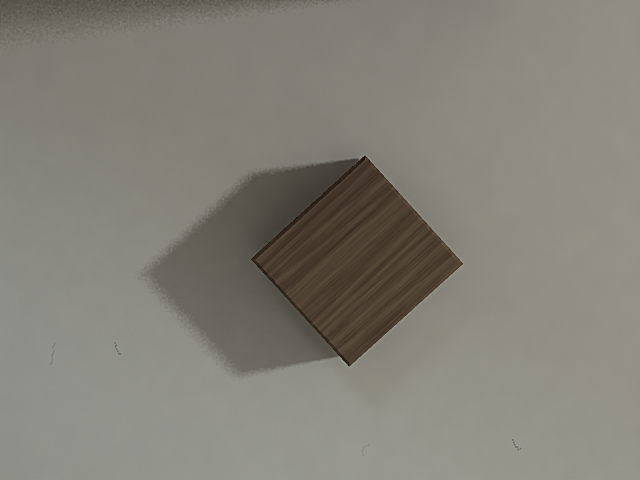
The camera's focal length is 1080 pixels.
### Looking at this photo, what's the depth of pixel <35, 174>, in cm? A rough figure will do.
33 cm.

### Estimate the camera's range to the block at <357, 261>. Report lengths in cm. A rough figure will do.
31 cm.

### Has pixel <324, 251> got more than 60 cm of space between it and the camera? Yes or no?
No.

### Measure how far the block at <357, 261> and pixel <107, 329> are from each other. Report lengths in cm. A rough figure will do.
8 cm.

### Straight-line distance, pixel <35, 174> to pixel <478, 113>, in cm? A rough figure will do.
14 cm.

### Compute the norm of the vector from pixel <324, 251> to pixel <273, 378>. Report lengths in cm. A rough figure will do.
5 cm.

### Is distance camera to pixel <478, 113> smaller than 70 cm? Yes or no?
Yes.

